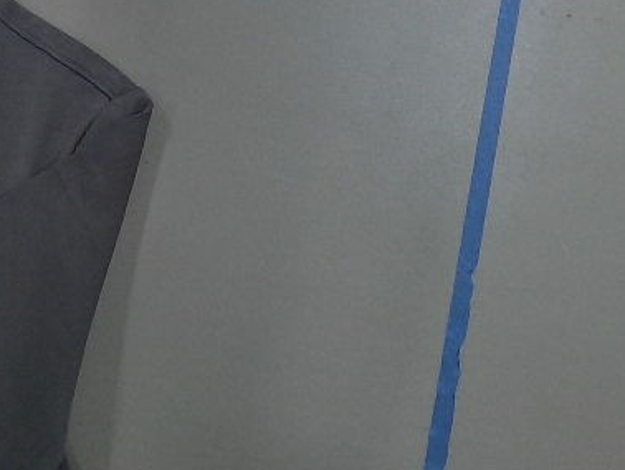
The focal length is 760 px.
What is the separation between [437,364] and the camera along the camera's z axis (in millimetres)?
390

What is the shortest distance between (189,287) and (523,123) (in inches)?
7.69

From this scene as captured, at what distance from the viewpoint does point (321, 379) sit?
387mm

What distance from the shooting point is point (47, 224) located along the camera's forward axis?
39.5 centimetres

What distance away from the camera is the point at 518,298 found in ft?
1.300

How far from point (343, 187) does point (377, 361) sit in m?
0.091

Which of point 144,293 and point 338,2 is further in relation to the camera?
point 338,2

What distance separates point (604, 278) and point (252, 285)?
177 mm

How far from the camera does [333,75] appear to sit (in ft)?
1.359

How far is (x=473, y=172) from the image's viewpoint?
407 millimetres

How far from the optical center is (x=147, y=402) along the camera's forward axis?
1.256 feet

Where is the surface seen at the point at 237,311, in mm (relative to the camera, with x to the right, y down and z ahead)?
(-39, 39, 392)

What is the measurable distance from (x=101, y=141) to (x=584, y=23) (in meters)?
0.268

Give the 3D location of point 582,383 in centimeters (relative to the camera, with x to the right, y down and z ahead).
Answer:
(13.1, 7.2, 39.0)

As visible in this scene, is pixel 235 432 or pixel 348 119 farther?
pixel 348 119

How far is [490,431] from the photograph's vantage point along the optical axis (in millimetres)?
385

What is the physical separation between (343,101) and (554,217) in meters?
0.124

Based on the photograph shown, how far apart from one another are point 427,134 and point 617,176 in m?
0.099

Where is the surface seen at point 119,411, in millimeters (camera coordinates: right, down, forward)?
(-97, 89, 382)

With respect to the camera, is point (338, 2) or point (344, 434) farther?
point (338, 2)

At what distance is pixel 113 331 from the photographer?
0.388 m
